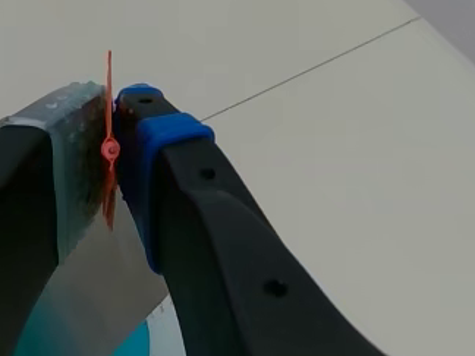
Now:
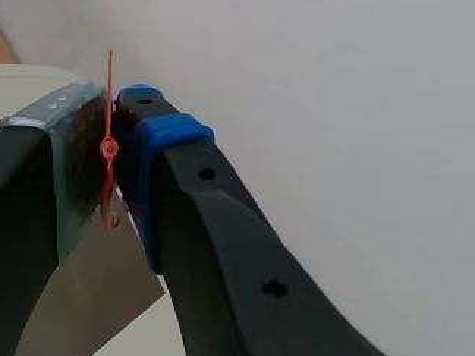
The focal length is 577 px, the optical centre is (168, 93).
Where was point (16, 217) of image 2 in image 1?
on the gripper
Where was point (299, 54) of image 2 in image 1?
out of view
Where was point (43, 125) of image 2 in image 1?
on the gripper
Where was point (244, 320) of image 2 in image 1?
on the gripper
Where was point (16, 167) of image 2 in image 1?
on the gripper
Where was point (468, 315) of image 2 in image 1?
out of view
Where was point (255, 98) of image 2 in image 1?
out of view
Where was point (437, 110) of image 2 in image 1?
out of view
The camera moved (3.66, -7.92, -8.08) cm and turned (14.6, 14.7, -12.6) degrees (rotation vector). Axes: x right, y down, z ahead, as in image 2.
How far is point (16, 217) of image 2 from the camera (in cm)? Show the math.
Match in image 1: it moves with the camera, so can't triangulate
Depth by eye ~ 8.9 cm
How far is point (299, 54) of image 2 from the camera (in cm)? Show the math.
Match in image 1: out of view, so can't triangulate
Depth by eye ~ 62.4 cm
